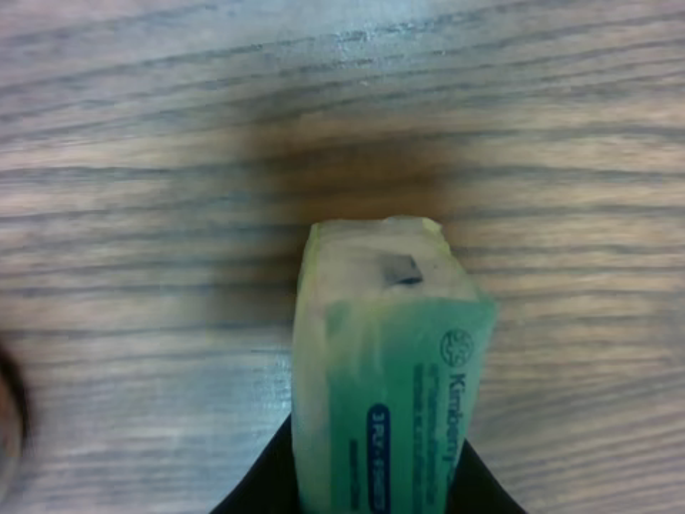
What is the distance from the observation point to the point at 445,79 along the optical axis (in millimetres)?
95

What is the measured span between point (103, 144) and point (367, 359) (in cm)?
7.4

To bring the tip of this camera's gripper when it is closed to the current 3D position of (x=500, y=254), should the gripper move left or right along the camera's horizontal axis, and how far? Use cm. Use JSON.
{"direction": "right", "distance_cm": 2.8}

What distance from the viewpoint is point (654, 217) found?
0.102 metres

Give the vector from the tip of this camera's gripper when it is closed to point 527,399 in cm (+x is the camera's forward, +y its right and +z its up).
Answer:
(2.1, 3.9, -0.2)

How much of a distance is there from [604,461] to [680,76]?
10.0 centimetres

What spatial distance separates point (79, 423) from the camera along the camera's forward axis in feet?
0.384

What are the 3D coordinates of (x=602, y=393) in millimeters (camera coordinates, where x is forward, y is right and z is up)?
(115, 68, -36)

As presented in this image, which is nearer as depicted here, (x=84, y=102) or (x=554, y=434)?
(x=84, y=102)

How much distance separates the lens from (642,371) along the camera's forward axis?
0.372ft

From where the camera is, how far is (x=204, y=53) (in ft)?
0.309

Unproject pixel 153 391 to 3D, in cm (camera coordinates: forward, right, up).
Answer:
(11.5, -4.5, -3.2)

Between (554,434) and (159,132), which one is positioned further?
(554,434)

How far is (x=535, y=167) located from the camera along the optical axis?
99 mm

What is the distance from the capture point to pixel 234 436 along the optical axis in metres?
0.118

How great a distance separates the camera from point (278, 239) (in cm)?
10.4

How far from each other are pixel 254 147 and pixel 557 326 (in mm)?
82

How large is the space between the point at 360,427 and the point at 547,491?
9.3cm

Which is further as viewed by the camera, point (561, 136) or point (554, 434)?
point (554, 434)

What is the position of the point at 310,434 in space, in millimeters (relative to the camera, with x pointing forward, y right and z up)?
(63, -4, -24)

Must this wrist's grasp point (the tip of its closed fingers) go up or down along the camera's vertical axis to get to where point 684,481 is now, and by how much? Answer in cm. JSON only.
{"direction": "down", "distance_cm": 3.0}

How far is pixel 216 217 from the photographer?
103mm

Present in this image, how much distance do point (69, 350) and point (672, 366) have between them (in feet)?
0.489

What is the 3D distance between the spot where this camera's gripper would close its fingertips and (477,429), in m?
0.037
